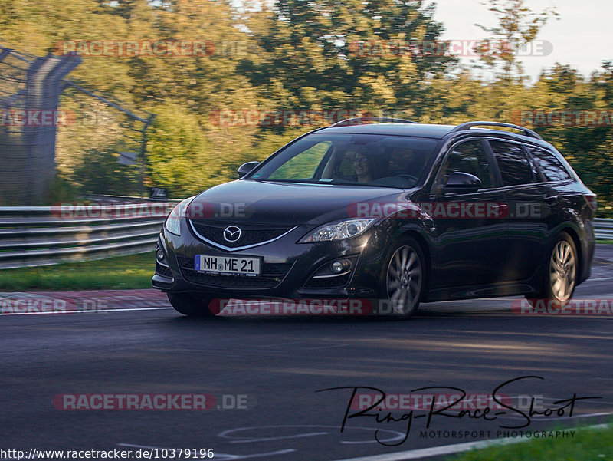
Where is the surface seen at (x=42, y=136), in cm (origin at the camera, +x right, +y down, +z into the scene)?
(-415, -148, 1611)

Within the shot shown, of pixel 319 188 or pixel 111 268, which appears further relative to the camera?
pixel 111 268

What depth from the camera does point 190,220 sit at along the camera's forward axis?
333 inches

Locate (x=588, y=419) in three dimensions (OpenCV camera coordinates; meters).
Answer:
(1.38, 0.92, 5.00)

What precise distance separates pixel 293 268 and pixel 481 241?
2248 millimetres

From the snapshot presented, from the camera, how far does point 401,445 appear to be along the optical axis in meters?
4.40

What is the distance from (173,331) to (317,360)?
5.78ft

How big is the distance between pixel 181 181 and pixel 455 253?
83.4 ft

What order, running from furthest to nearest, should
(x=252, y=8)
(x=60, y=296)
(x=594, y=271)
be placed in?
1. (x=252, y=8)
2. (x=594, y=271)
3. (x=60, y=296)

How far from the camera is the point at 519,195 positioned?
10.0 meters

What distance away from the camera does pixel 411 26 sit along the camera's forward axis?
161ft

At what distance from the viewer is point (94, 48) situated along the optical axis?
145 ft

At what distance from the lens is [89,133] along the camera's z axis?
2223cm

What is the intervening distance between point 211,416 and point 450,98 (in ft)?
146

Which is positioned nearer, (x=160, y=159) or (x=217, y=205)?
(x=217, y=205)

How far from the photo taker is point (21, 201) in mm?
15695

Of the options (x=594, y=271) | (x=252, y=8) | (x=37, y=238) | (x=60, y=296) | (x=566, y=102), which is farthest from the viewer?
(x=252, y=8)

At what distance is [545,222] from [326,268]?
3115 millimetres

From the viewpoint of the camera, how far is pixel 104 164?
71.8 ft

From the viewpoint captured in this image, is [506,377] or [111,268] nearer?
[506,377]

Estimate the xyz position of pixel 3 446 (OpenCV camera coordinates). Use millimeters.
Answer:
(-1241, 882, 4195)

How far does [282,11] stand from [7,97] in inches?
1301

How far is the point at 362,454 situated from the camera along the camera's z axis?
4.20m
